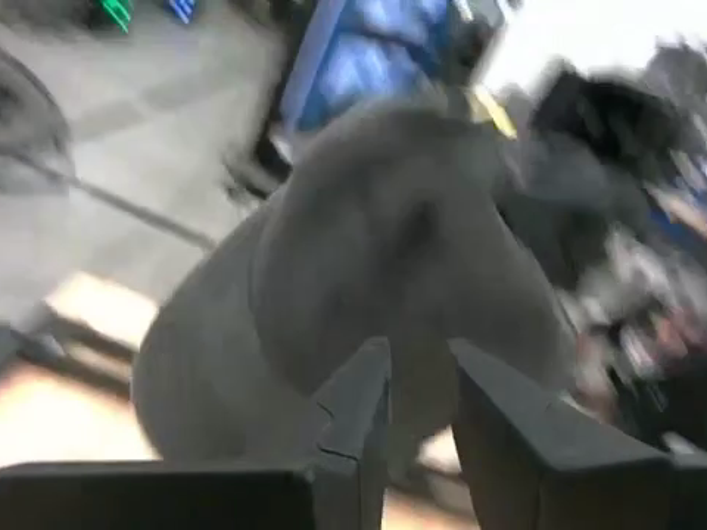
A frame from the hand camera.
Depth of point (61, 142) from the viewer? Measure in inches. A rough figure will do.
96

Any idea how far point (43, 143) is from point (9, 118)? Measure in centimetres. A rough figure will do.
16

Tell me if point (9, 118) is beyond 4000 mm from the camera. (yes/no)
no

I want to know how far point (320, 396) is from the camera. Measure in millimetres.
77

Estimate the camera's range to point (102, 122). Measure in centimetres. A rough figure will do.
314

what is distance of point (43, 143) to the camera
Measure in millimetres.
2369

